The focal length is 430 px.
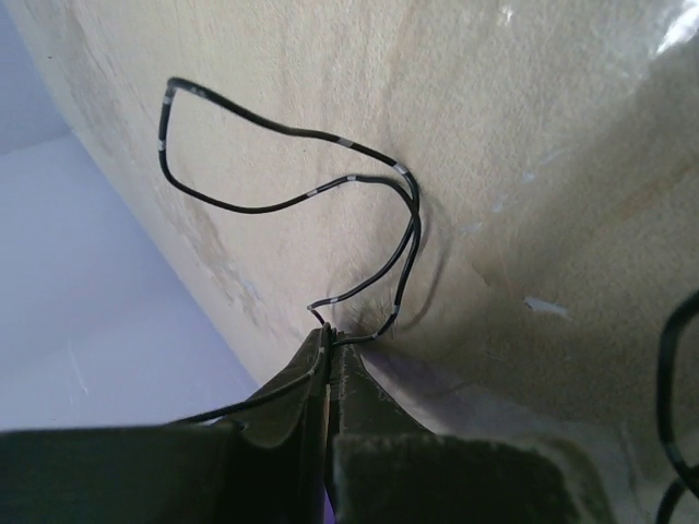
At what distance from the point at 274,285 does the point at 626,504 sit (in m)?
0.144

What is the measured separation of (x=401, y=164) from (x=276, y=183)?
0.061 metres

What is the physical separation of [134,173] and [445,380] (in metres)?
0.294

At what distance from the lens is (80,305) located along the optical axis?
0.442 m

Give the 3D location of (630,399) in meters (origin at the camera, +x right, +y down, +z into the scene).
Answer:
(0.046, 0.022, 0.071)

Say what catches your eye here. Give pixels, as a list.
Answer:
- black cable (286, 200)

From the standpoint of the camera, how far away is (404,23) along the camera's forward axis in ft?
0.226

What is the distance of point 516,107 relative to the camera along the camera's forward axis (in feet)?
0.201

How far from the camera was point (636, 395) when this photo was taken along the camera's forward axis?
7.0cm

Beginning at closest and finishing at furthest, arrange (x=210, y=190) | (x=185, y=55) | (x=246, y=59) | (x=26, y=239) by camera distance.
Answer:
1. (x=246, y=59)
2. (x=185, y=55)
3. (x=210, y=190)
4. (x=26, y=239)

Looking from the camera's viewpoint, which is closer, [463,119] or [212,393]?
[463,119]

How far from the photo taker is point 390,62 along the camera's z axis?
7.5cm

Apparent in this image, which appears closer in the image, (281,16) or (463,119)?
(463,119)

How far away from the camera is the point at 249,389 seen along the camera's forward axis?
41.3 centimetres

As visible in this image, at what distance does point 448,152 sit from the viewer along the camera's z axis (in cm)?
7.5

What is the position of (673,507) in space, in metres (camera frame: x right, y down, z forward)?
(0.056, 0.043, 0.075)

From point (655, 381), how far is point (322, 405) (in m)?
0.057

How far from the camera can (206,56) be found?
5.15 inches
